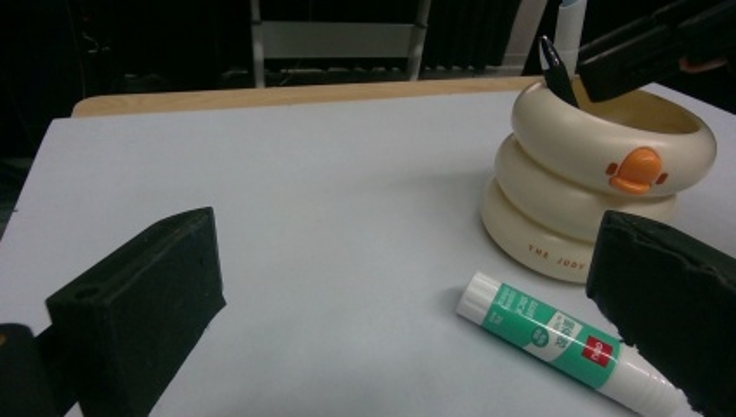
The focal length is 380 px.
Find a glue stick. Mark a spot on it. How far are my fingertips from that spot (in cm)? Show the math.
Where the fingertips would meet: pixel (400, 234), depth ~ 11.4 cm
Glue stick: pixel (568, 343), depth ~ 17.1 cm
Ahead = object depth - fingertip depth = 17.1 - 11.4 = 5.7 cm
Right of the fingertips ~ 8.2 cm
Down from the fingertips ~ 5.4 cm
Total distance = sqrt(ahead**2 + right**2 + down**2) = sqrt(5.7**2 + 8.2**2 + 5.4**2) = 11.4 cm
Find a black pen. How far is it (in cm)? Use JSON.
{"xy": [552, 66], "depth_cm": 20.1}
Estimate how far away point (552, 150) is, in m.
0.19
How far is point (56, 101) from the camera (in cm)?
108.4
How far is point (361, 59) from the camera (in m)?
2.12
